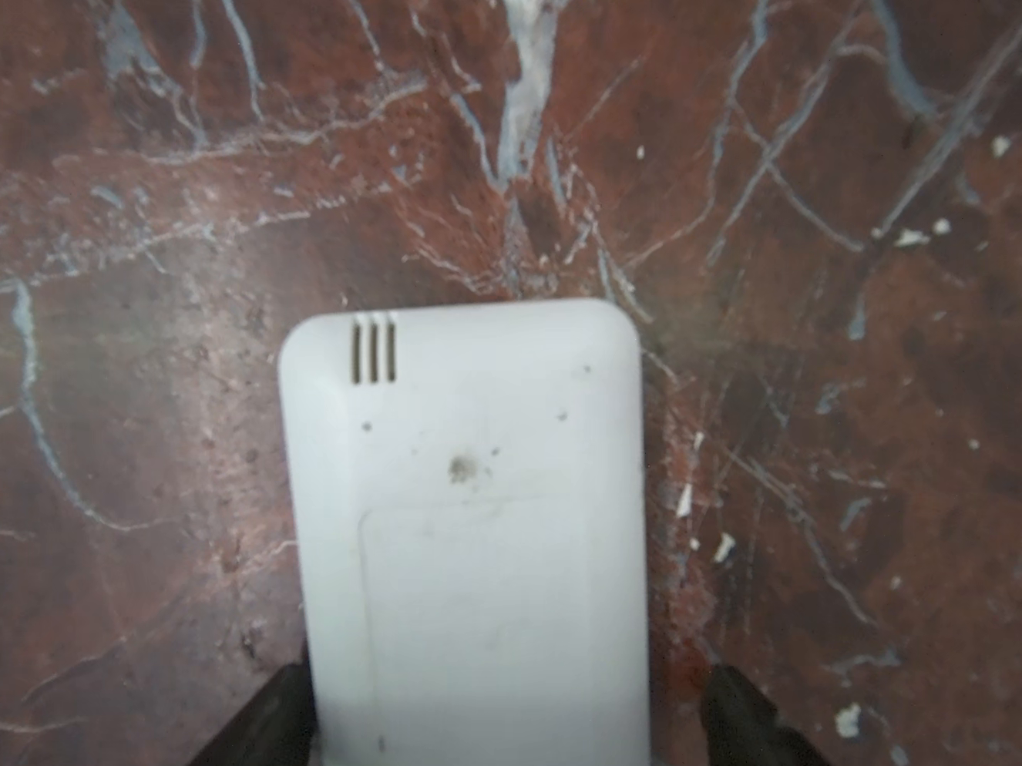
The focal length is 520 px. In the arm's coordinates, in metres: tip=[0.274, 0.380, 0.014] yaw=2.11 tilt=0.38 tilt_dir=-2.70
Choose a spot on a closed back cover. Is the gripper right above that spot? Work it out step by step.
Closed back cover: pixel (477, 647)
Where the gripper would land: (495, 690)
Offset right in the picture ≈ -0.004 m
Offset up in the picture ≈ 0.015 m
Picture right, in the arm's axes = (cos(yaw), sin(yaw)) = (cos(2.11), sin(2.11)) = (-0.513, 0.858)
Picture up, in the arm's axes = (-sin(yaw), cos(yaw)) = (-0.858, -0.513)
Move = offset right × picture right + offset up × picture up = -0.004 × (-0.513, 0.858) + 0.015 × (-0.858, -0.513) = (-0.011, -0.011) m
Goal = tip + move = (0.274, 0.380) + (-0.011, -0.011) = (0.263, 0.369) m
Length of the move = √((-0.011)² + (-0.011)²) = 0.016 m
Lined up (within 0.02 m)? 0.016 < 0.02, so yes
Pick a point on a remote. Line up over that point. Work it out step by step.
Remote: pixel (469, 487)
Where the gripper would land: (495, 690)
Offset right in the picture ≈ -0.005 m
Offset up in the picture ≈ 0.039 m
Picture right, in the arm's axes = (cos(yaw), sin(yaw)) = (cos(2.11), sin(2.11)) = (-0.513, 0.858)
Picture up, in the arm's axes = (-sin(yaw), cos(yaw)) = (-0.858, -0.513)
Move = offset right × picture right + offset up × picture up = -0.005 × (-0.513, 0.858) + 0.039 × (-0.858, -0.513) = (-0.031, -0.024) m
Goal = tip + move = (0.274, 0.380) + (-0.031, -0.024) = (0.243, 0.356) m
Length of the move = √((-0.031)² + (-0.024)²) = 0.039 m
Lined up before moving (within 0.02 m)? 0.039 ≥ 0.02, so no
